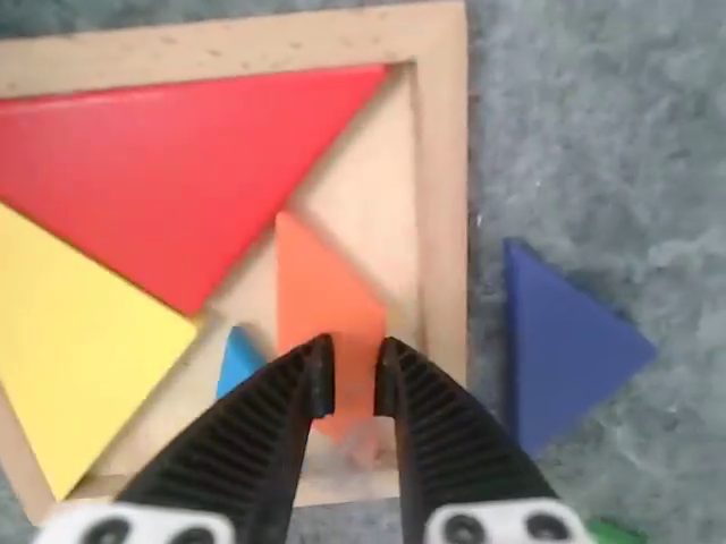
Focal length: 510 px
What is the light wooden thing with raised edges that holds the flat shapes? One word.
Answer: Tray
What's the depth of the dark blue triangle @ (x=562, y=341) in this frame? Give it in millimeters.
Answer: 133
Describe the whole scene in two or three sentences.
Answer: A gripper with dark fingers is over a light wooden tray, at an orange tangram piece. Red, yellow and blue pieces are also in the tray. A dark blue triangle lies outside it on a mottled grey surface, with a bit of something green near the bottom edge.
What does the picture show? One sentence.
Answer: A robot gripper handling a tangram-style puzzle piece over a wooden tray on a grey surface.
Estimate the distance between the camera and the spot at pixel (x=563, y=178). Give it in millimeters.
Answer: 115
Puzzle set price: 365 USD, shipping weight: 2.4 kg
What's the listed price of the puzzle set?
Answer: The puzzle set is listed at 365 USD.
